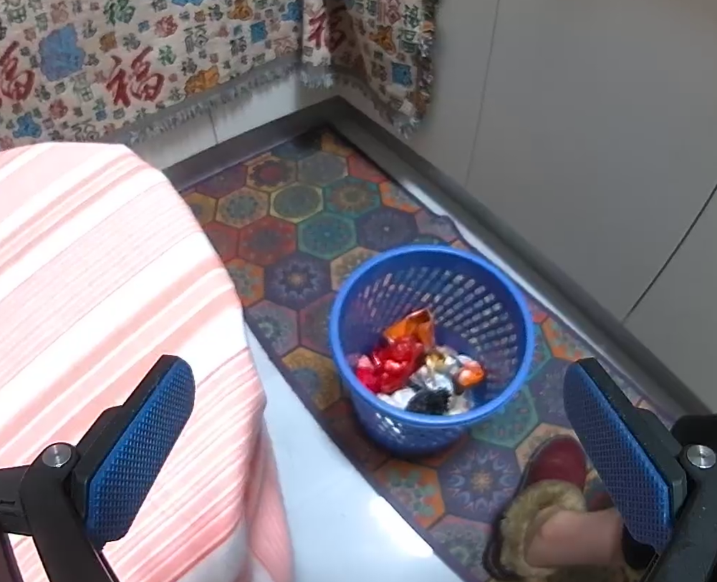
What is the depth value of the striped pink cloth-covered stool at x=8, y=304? 289mm
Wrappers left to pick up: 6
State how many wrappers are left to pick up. 6 wrappers
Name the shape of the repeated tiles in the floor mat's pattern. They are hexagons.
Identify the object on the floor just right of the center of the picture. It is a blue plastic basket with holes in its sides, used to hold wrappers.
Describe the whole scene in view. A blue plastic basket holding crumpled, colorful wrappers sits on a mat with a multicolored pattern, beside something draped in pink and white striped cloth. A patterned cloth with red Chinese characters hangs at the top left, and a person's foot in a red, fur-lined shoe is at the bottom right. Two blue-padded gripper fingers reach in from the lower left and right.
